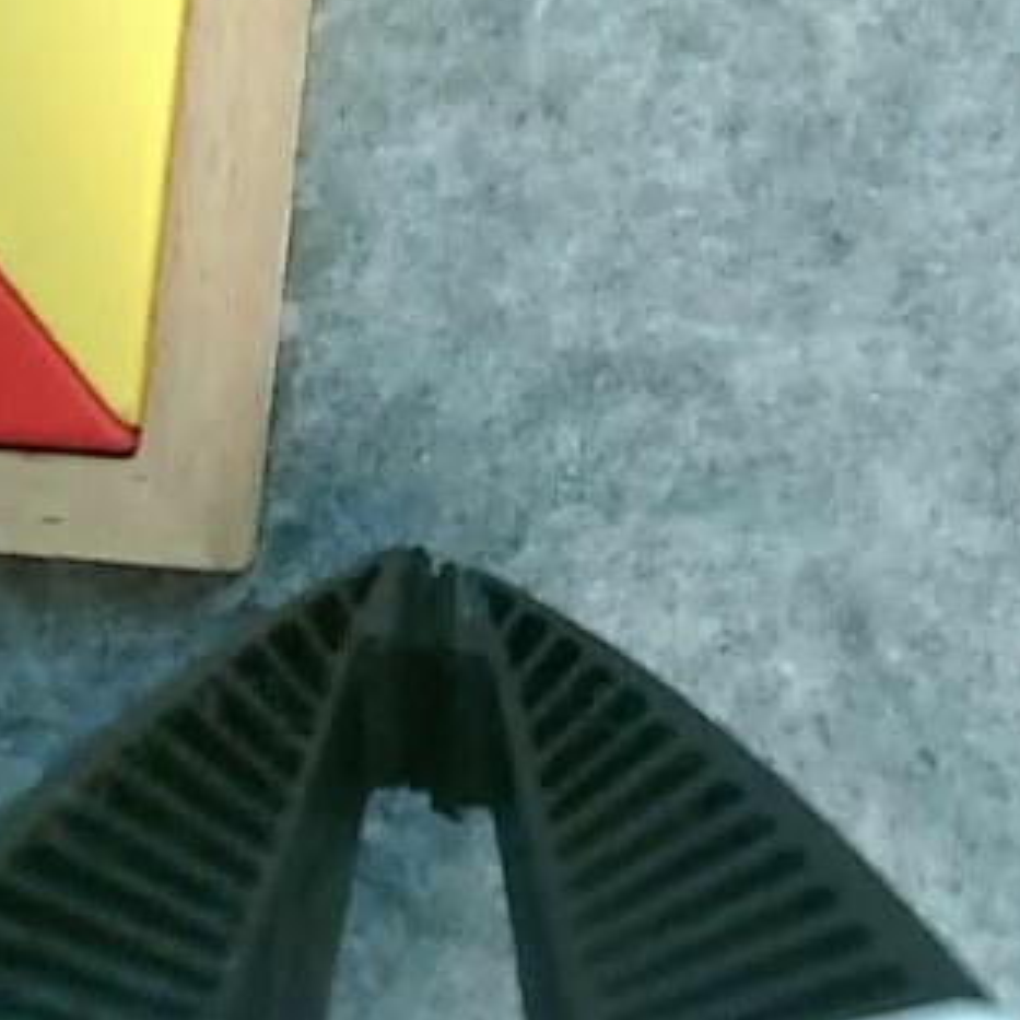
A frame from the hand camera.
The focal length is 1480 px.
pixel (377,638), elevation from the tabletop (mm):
26
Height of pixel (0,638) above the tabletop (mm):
0
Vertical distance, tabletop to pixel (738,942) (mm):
49
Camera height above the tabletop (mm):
139
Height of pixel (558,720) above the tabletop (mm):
30
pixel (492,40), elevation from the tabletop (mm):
0
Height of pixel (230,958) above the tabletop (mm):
53
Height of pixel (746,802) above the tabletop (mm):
40
